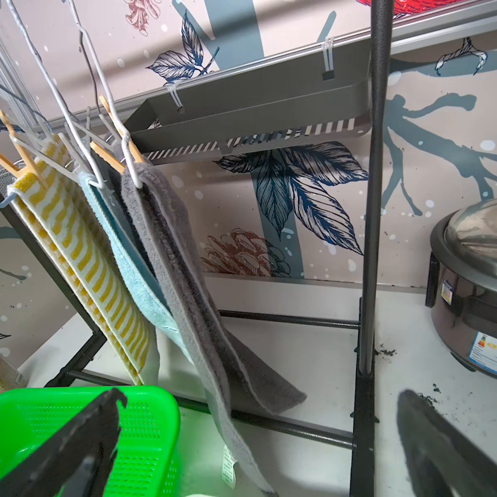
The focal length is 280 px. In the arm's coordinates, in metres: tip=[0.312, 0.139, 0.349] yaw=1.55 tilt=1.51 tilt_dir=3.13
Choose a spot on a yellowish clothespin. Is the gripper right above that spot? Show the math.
Yellowish clothespin: at (25, 156)
Going straight down, the gripper lands: below the picture
Gap right in the picture ≈ -0.205 m
Gap up in the picture ≈ 0.205 m
Picture right, in the arm's axes = (cos(yaw), sin(yaw)) = (cos(1.55), sin(1.55)) = (0.021, 1.000)
Picture up, in the arm's axes = (-sin(yaw), cos(yaw)) = (-1.000, 0.021)
Move = gap right × picture right + gap up × picture up = -0.205 × (0.021, 1.000) + 0.205 × (-1.000, 0.021) = (-0.209, -0.201) m
Target = tip + move = (0.312, 0.139) + (-0.209, -0.201) = (0.103, -0.062) m
Distance to move = √((-0.209)² + (-0.201)²) = 0.290 m
Lined up (within 0.02 m)? 0.290 ≥ 0.02, so no
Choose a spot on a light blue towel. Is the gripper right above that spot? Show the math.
Light blue towel: at (141, 283)
Going straight down, the gripper lands: below the picture
Gap right in the picture ≈ -0.147 m
Gap up in the picture ≈ 0.191 m
Picture right, in the arm's axes = (cos(yaw), sin(yaw)) = (cos(1.55), sin(1.55)) = (0.021, 1.000)
Picture up, in the arm's axes = (-sin(yaw), cos(yaw)) = (-1.000, 0.021)
Move = gap right × picture right + gap up × picture up = -0.147 × (0.021, 1.000) + 0.191 × (-1.000, 0.021) = (-0.194, -0.143) m
Target = tip + move = (0.312, 0.139) + (-0.194, -0.143) = (0.118, -0.004) m
Distance to move = √((-0.194)² + (-0.143)²) = 0.241 m
Lined up (within 0.02 m)? 0.241 ≥ 0.02, so no
